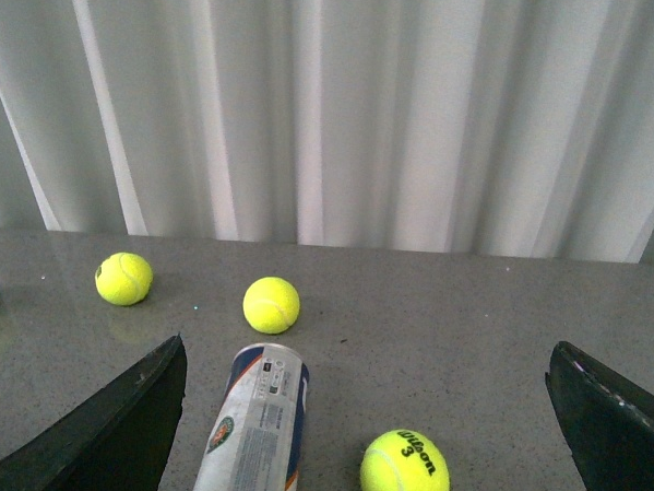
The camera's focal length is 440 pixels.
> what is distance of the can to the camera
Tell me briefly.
0.318 m, roughly.
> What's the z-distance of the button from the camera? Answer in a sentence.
I can't tell, because I don't see any button.
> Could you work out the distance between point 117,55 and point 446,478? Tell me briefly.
Approximately 0.630 m.
